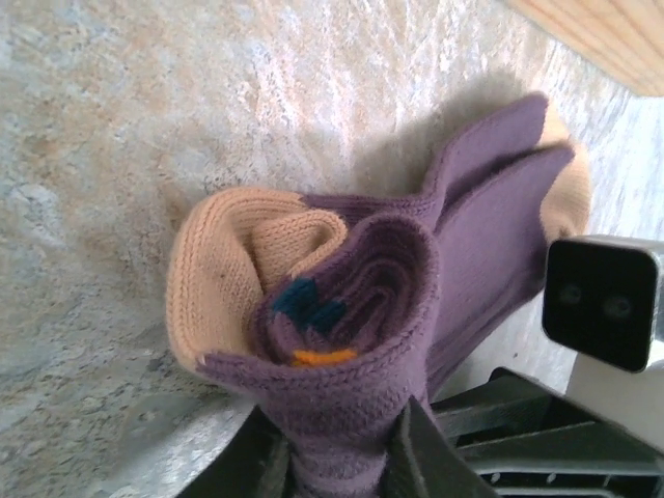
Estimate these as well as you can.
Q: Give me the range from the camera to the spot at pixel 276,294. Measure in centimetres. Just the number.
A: 8.6
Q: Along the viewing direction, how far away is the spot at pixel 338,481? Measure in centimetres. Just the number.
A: 7.4
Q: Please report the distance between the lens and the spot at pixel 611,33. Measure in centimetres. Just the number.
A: 15.6
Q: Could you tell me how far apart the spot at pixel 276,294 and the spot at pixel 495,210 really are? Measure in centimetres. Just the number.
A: 8.5
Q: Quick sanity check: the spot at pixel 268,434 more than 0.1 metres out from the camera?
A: no
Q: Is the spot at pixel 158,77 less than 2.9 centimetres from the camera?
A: no
